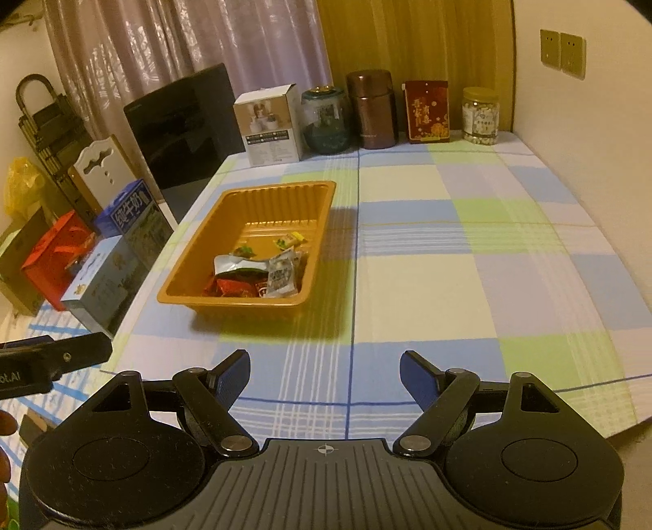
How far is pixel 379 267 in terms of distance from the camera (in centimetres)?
42.8

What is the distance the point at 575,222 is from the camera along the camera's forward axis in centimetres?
40.9

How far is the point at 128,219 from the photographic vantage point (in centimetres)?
84.9

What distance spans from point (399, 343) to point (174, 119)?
96.7 cm

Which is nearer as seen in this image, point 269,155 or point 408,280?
point 408,280

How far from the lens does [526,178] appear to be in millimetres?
522

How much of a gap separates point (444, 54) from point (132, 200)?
3.433 feet

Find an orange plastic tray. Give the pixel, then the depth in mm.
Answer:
(195, 261), 436 mm

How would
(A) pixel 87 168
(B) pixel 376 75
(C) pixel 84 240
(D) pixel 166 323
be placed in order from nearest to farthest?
(D) pixel 166 323 → (B) pixel 376 75 → (C) pixel 84 240 → (A) pixel 87 168

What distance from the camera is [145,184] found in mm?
921

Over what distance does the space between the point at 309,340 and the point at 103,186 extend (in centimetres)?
141.8

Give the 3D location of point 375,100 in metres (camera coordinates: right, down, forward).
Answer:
(0.121, -0.426, 0.614)

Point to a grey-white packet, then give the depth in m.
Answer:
(280, 274), 0.395 m

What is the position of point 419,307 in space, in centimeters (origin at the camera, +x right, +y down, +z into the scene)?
(11.9, 3.1, 36.8)

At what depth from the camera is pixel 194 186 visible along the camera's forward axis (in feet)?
3.328

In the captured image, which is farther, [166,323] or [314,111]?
[314,111]

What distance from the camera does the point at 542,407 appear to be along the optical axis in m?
0.066

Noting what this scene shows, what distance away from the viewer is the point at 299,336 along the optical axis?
0.373 m

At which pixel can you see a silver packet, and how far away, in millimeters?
(234, 263), 436 millimeters

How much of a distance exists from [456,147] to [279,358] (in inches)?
25.23

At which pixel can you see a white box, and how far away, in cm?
(270, 122), 64.5 cm

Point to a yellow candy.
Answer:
[291,240]
